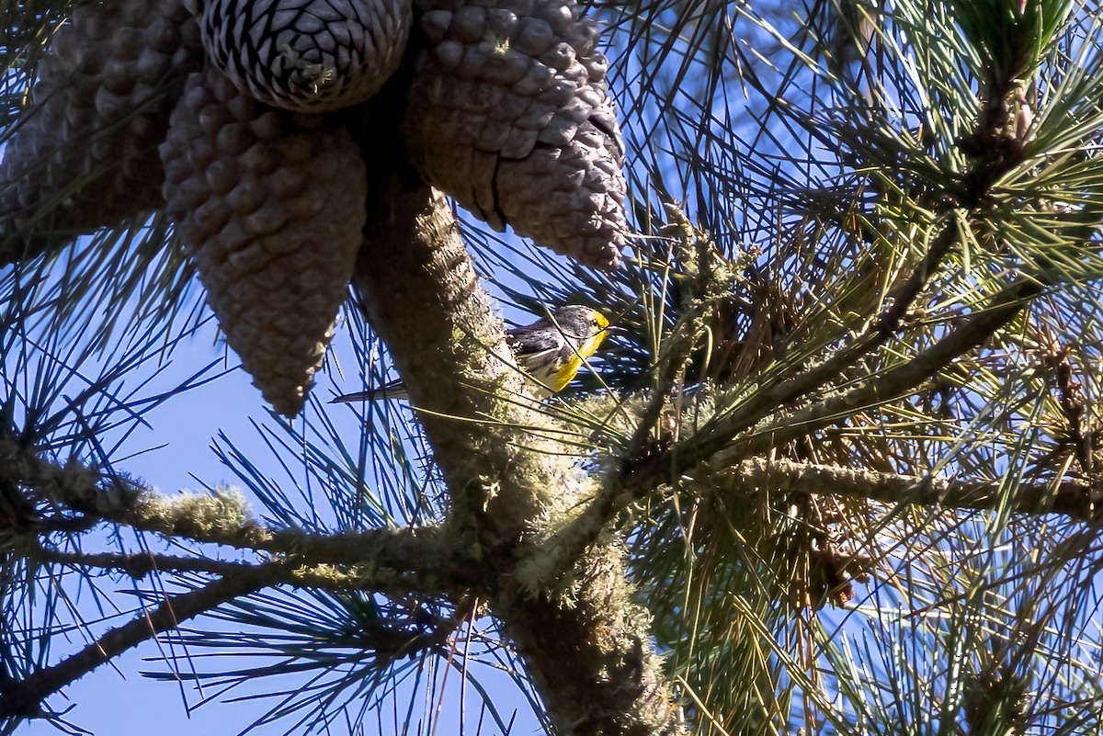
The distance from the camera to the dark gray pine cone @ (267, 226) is 64 centimeters.
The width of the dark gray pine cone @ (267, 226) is 7 centimeters.
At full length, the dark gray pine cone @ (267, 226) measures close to 13 centimeters.
